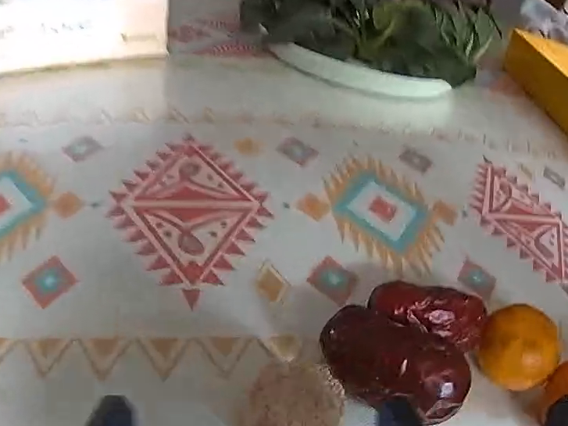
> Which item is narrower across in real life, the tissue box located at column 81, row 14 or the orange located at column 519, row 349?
the orange
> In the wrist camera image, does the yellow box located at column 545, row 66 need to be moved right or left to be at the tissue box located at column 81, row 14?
left
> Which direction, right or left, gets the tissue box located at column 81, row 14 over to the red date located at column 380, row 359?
right
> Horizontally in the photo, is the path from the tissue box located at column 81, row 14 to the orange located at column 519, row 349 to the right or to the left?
right
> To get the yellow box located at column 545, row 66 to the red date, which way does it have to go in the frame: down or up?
down
